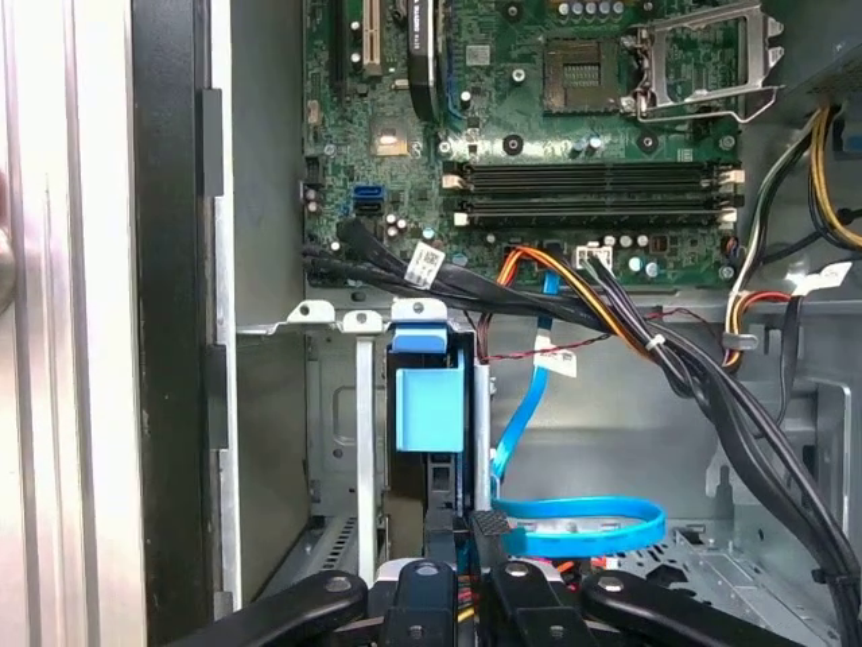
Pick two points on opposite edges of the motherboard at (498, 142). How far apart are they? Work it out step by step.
Real size: about 24.2 cm
Opposite edges: (305, 141), (737, 144)
Size in pixels = sqrt((737 - 305)^2 + (144 - 141)^2) = 432 px
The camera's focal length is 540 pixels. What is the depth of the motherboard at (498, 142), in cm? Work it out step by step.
Depth = focal length * real size / size in pixels = 540 * 24.2 / 432 = 30.2 cm
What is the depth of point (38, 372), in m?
0.34
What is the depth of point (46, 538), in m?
0.35
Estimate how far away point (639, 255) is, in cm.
29.6
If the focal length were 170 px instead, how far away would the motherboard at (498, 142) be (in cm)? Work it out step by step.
Depth = focal length * real size / size in pixels = 170 * 24.2 / 432 = 9.5 cm
